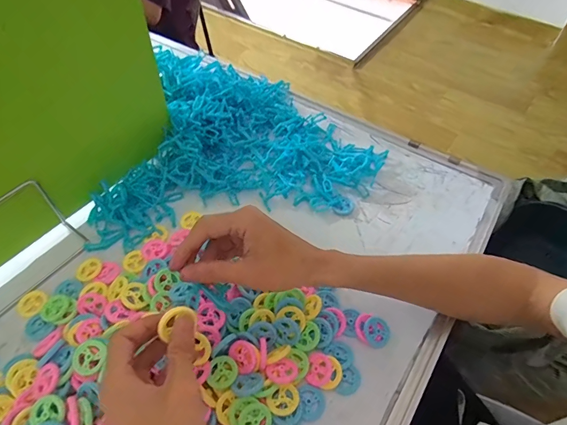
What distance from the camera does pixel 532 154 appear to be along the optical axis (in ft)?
4.123

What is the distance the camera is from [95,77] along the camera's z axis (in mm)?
458

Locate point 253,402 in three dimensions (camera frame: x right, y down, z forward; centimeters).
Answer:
(-2.7, 17.1, 33.0)

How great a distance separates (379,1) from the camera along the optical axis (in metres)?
1.899

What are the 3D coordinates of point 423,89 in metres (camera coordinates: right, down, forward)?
(0.549, -0.484, 1.475)

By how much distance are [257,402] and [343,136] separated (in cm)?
40.5

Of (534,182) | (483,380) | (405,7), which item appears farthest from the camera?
(405,7)

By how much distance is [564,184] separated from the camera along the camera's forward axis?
2.739ft

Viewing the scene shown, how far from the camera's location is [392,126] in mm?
1380

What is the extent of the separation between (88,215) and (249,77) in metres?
0.357

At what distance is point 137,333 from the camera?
0.270m

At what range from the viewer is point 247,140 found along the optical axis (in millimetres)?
541

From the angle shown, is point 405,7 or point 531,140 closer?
point 531,140

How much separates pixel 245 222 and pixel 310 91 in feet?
4.330

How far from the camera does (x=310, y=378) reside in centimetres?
35.4

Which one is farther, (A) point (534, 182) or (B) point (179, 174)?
(A) point (534, 182)

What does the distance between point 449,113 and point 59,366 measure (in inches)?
55.72

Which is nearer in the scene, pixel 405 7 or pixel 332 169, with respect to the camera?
pixel 332 169

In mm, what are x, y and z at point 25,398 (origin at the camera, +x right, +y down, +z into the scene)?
(-232, 167, 326)

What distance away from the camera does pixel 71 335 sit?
35.3 cm

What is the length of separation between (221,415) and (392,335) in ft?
0.610

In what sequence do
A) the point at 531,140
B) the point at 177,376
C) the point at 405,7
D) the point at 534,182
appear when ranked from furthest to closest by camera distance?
the point at 405,7, the point at 531,140, the point at 534,182, the point at 177,376

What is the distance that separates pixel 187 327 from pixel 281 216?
0.236 m
